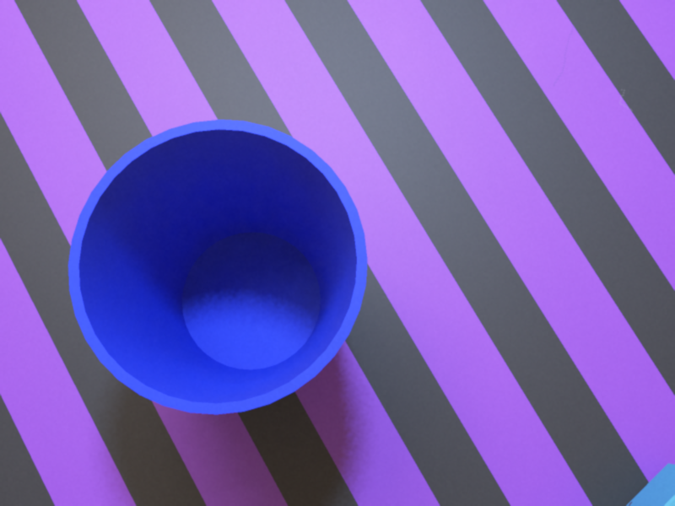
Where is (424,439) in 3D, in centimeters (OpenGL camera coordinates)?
(3.3, -7.2, -31.1)

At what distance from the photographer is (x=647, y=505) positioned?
28.9 centimetres

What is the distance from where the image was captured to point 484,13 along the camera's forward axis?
0.343m

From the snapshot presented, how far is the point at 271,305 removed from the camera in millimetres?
316

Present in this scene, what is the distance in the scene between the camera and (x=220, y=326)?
315mm

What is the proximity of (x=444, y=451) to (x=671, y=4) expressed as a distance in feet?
0.688

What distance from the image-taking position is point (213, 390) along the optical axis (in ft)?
0.823

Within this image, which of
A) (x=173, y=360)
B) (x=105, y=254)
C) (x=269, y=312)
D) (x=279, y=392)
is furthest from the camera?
(x=269, y=312)

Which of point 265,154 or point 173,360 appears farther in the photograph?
point 173,360

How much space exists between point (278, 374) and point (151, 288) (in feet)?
0.188

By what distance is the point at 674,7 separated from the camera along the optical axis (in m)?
0.343

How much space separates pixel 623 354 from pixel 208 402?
0.173 meters

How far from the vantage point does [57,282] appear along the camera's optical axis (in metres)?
0.323

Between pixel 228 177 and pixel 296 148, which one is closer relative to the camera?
pixel 296 148

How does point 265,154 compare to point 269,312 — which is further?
point 269,312

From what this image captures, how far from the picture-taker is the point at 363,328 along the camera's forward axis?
319 mm

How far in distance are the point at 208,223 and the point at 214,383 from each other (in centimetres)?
6.6

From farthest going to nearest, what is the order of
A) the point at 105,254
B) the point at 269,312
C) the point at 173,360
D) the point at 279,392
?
the point at 269,312
the point at 173,360
the point at 105,254
the point at 279,392

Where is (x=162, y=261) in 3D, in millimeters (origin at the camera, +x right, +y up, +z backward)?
(-63, -3, -293)

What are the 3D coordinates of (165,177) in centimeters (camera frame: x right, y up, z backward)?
(-5.5, 2.4, -25.8)

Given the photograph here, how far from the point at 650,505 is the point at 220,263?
0.182 metres

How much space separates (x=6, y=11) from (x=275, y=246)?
0.510 ft

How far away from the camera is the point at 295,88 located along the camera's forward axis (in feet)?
1.106
